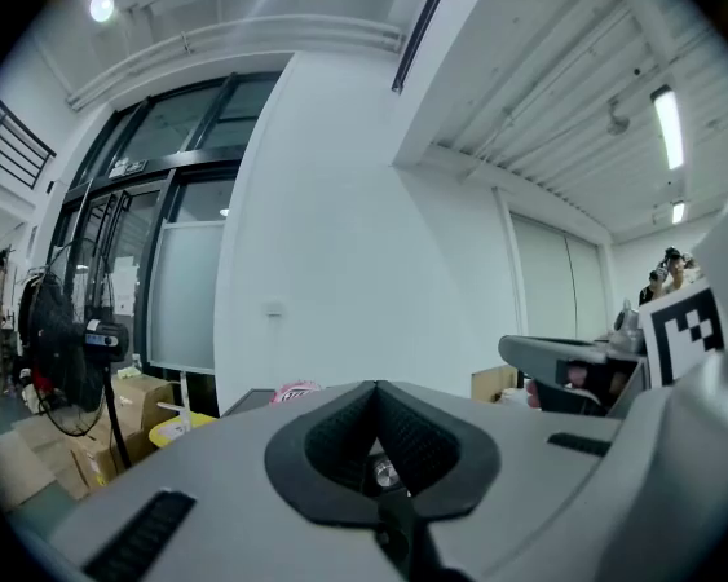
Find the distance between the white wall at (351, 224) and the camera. approximately 4.1 ft
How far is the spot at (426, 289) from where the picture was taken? approximately 4.3 ft
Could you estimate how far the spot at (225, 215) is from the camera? approximately 4.8 ft
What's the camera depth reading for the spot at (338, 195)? approximately 4.2 ft
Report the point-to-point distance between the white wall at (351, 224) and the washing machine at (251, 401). approximately 3.7 ft
